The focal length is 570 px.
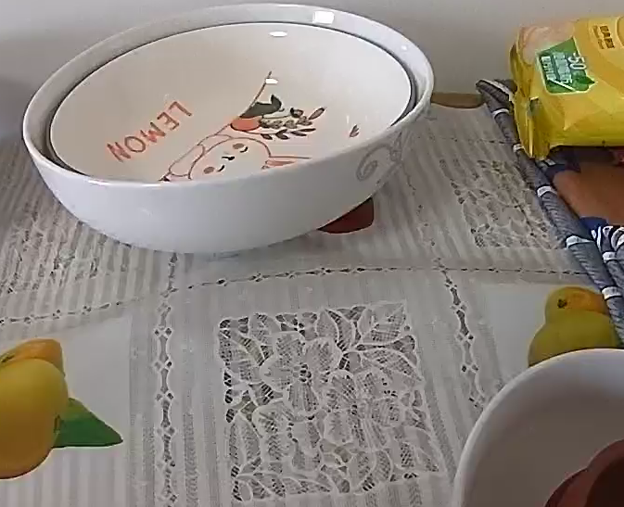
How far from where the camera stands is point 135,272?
266mm

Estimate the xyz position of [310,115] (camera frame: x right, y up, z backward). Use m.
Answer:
(-0.003, 0.082, -0.331)

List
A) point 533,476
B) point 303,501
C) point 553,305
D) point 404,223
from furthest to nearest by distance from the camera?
point 404,223
point 553,305
point 303,501
point 533,476

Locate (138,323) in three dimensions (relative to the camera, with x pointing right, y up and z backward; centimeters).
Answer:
(-7.4, -2.6, -23.6)

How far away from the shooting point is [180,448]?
0.20m

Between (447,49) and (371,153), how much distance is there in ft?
0.72

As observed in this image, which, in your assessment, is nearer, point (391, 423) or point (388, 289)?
point (391, 423)

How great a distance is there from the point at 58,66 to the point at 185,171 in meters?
0.15

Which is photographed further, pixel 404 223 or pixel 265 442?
pixel 404 223

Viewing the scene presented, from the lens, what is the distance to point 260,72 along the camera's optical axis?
34.2 centimetres

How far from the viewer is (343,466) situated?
0.19 m

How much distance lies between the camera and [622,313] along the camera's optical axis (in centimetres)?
23.2

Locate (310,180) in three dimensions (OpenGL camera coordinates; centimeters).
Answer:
(-0.1, 2.7, -21.2)

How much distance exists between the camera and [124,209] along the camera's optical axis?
0.21m

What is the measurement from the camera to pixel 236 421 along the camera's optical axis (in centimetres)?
20.7

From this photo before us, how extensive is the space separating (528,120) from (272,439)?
21.9 cm

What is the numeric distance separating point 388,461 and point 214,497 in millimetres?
65

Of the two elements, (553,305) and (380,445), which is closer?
(380,445)

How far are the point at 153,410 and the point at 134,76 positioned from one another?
0.665 ft

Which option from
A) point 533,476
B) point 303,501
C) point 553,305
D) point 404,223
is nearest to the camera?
point 533,476

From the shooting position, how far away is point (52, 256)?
0.28 metres

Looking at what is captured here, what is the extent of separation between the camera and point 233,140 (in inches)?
12.46

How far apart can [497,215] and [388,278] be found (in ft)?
0.27
